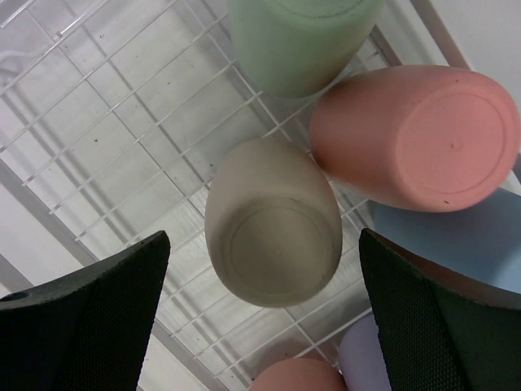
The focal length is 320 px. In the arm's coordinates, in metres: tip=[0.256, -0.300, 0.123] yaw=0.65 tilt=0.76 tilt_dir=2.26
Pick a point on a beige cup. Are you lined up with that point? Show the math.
Beige cup: at (273, 225)
Where the gripper would land if lowered vertically: (261, 236)
Gap right in the image ≈ 0.006 m
Gap up in the image ≈ 0.011 m
Image right, in the arm's axes = (cos(yaw), sin(yaw)) = (cos(0.65), sin(0.65)) = (0.796, 0.605)
Image up, in the arm's axes = (-sin(yaw), cos(yaw)) = (-0.605, 0.796)
Move = gap right · image right + gap up · image up = 0.006 · (0.796, 0.605) + 0.011 · (-0.605, 0.796) = (-0.002, 0.012) m
Goal = tip + move = (0.256, -0.300) + (-0.002, 0.012) = (0.254, -0.288) m
Length of the move = √((-0.002)² + 0.012²) = 0.012 m
Lined up (within 0.02 m)? 0.012 < 0.02, so yes
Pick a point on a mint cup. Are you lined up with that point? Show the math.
Mint cup: at (301, 40)
Where the gripper would land if lowered vertically: (261, 236)
Gap right in the image ≈ 0.016 m
Gap up in the image ≈ 0.079 m
Image right, in the arm's axes = (cos(yaw), sin(yaw)) = (cos(0.65), sin(0.65)) = (0.796, 0.605)
Image up, in the arm's axes = (-sin(yaw), cos(yaw)) = (-0.605, 0.796)
Move = gap right · image right + gap up · image up = 0.016 · (0.796, 0.605) + 0.079 · (-0.605, 0.796) = (-0.035, 0.073) m
Goal = tip + move = (0.256, -0.300) + (-0.035, 0.073) = (0.221, -0.227) m
Length of the move = √((-0.035)² + 0.073²) = 0.081 m
Lined up (within 0.02 m)? 0.081 ≥ 0.02, so no
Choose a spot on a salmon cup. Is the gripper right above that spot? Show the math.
Salmon cup: at (423, 134)
Where the gripper would land if lowered vertically: (261, 236)
Gap right in the image ≈ 0.060 m
Gap up in the image ≈ 0.045 m
Image right, in the arm's axes = (cos(yaw), sin(yaw)) = (cos(0.65), sin(0.65)) = (0.796, 0.605)
Image up, in the arm's axes = (-sin(yaw), cos(yaw)) = (-0.605, 0.796)
Move = gap right · image right + gap up · image up = 0.060 · (0.796, 0.605) + 0.045 · (-0.605, 0.796) = (0.021, 0.072) m
Goal = tip + move = (0.256, -0.300) + (0.021, 0.072) = (0.277, -0.228) m
Length of the move = √(0.021² + 0.072²) = 0.075 m
Lined up (within 0.02 m)? 0.075 ≥ 0.02, so no
